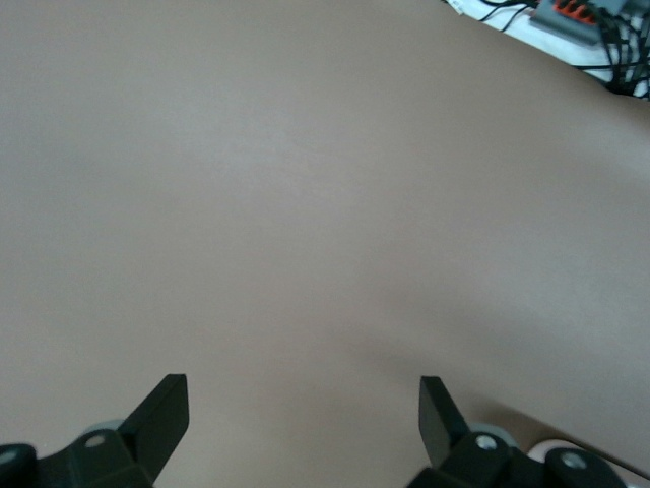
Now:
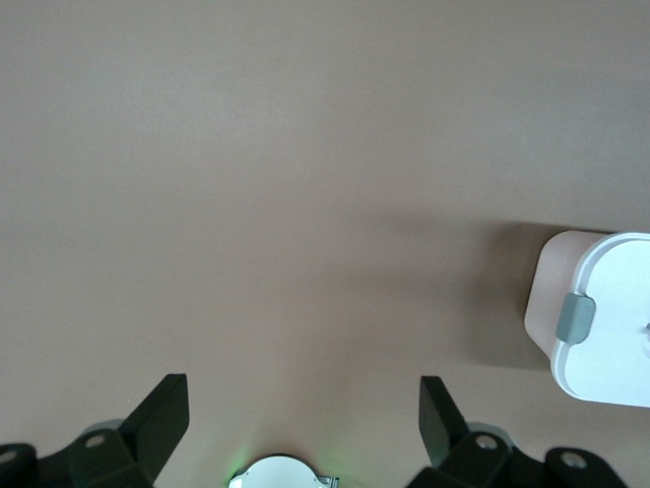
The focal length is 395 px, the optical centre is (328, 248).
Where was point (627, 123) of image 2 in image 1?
out of view
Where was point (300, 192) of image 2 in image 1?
[296, 300]
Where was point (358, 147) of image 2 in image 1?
[369, 276]
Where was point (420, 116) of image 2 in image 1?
[442, 268]
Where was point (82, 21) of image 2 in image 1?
[155, 78]
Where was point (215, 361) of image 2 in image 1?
hidden
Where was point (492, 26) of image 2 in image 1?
[539, 207]
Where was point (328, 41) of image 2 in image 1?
[373, 167]
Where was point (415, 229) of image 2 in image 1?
[402, 378]
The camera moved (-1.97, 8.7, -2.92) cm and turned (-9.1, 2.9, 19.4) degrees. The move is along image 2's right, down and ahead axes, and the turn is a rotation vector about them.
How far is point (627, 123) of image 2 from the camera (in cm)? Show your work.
Same point in image 1: out of view, so can't triangulate
Estimated depth: about 59.7 cm
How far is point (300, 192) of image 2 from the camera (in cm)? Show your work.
Same point in image 1: (296, 300)
Lens distortion: small
Without the rotation = (296, 300) rotated by (9.1, -2.9, -19.4) degrees = (285, 249)
Shift in y = 249 - 192 = 57 px
Pixels from centre = 249 - 248 = 1 px
Depth = (focal length * move down - pixels from centre * move ahead) / shift = (395 * 8.7 - 1 * (-2.92)) / 57 = (3436.5 - (-2.92)) / 57 = 3439.42 / 57 = 60.3 cm
